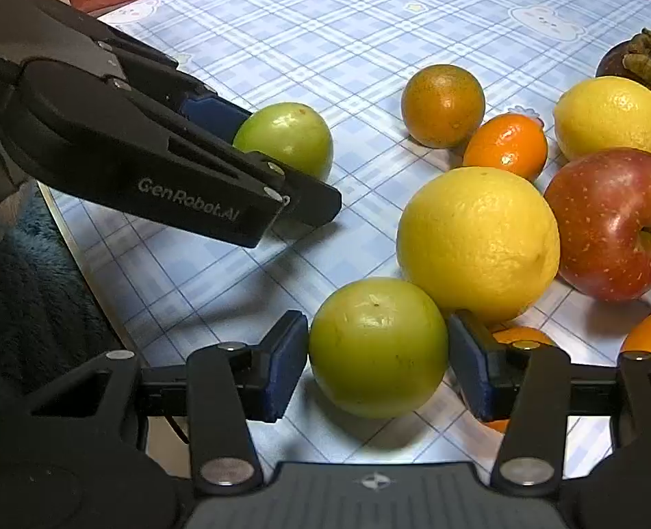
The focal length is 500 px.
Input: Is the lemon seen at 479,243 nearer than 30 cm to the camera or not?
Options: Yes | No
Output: Yes
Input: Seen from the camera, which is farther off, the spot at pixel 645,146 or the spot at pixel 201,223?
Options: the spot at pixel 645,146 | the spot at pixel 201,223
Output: the spot at pixel 645,146
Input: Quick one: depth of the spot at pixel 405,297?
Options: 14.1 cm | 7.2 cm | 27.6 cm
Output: 14.1 cm
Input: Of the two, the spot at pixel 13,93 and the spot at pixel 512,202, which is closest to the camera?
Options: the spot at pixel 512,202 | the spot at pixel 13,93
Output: the spot at pixel 13,93
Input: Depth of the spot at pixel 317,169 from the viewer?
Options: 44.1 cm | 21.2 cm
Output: 21.2 cm
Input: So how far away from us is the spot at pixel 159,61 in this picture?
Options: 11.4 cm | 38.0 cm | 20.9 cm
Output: 20.9 cm
